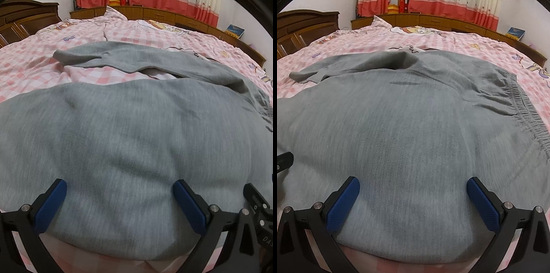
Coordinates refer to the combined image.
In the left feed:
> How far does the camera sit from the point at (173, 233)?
about 7.6 centimetres
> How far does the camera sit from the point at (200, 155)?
about 10.0 centimetres
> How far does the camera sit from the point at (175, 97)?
about 13.3 centimetres
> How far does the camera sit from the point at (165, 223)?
about 8.1 centimetres
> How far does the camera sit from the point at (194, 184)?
about 9.5 centimetres
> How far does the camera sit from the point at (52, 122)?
about 9.7 centimetres
